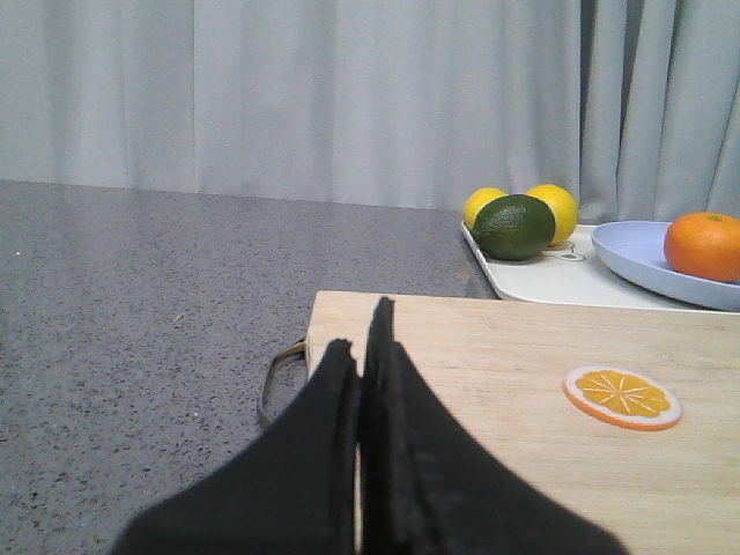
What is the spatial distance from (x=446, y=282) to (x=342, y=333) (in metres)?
0.17

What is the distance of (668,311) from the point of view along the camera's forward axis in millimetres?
427

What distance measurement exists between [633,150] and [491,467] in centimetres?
78.8

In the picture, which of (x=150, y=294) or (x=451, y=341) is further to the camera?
(x=150, y=294)

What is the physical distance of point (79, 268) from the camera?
0.48m

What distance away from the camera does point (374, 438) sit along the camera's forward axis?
0.310 ft

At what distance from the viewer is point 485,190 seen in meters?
0.64

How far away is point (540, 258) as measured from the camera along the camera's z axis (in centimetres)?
58.7

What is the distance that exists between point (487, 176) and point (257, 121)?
0.31 m

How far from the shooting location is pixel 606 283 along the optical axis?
1.701 feet

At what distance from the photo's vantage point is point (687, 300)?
1.529 ft

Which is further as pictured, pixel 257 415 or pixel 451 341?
pixel 451 341

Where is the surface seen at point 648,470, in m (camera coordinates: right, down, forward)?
(0.120, 0.095, 0.248)

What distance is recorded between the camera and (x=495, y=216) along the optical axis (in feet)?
1.79

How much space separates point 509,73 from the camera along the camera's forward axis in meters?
0.72

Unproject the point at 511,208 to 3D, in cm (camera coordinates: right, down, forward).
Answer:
(13.5, -4.1, 54.4)

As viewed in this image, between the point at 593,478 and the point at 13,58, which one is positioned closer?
the point at 593,478

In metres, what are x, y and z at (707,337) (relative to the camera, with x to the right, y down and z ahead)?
(0.227, 0.058, 0.386)

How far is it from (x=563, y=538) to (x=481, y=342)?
0.30 m

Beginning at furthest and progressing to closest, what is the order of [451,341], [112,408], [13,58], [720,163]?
1. [720,163]
2. [13,58]
3. [451,341]
4. [112,408]

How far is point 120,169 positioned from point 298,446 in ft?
2.48

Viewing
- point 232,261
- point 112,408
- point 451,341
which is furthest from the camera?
point 232,261

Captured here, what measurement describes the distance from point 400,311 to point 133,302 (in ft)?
0.64
